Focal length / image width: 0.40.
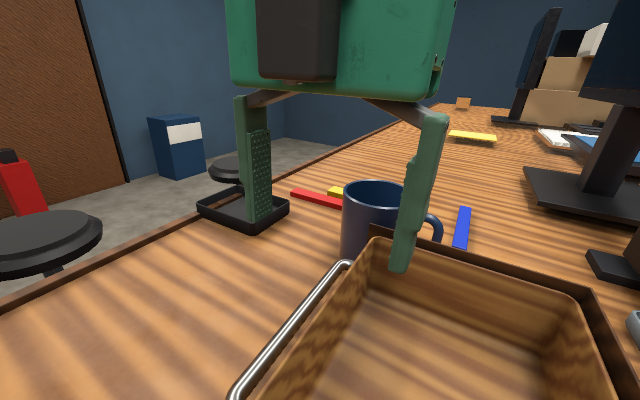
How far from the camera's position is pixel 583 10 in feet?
10.114

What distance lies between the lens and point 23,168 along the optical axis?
2180mm

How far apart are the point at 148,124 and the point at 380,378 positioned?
3744 mm

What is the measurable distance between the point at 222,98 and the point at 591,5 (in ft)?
15.424

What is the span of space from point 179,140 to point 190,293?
11.033ft

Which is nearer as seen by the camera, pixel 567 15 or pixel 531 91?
pixel 531 91

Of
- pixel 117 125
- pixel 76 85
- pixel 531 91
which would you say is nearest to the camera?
pixel 531 91

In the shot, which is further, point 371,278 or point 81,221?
point 81,221

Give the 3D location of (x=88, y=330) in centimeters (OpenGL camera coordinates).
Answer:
(-21.9, -12.3, -25.6)

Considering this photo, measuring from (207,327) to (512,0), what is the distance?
15.470 ft

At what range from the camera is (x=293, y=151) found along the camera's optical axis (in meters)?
4.762

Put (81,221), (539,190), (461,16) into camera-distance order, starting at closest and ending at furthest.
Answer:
(539,190) < (81,221) < (461,16)

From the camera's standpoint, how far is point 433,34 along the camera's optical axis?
0.347ft

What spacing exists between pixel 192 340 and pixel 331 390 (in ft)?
0.445

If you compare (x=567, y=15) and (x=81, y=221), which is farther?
(x=567, y=15)

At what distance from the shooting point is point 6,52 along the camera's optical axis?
2.155m

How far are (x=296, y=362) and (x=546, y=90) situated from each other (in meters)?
1.891

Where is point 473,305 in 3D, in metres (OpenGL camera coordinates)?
(0.142, -0.098, -0.251)

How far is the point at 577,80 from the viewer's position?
142.8cm

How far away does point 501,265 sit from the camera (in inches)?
9.17

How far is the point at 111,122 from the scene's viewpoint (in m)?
2.890

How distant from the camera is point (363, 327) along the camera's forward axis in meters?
0.260

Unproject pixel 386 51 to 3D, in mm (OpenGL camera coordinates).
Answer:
(28, 62, -114)
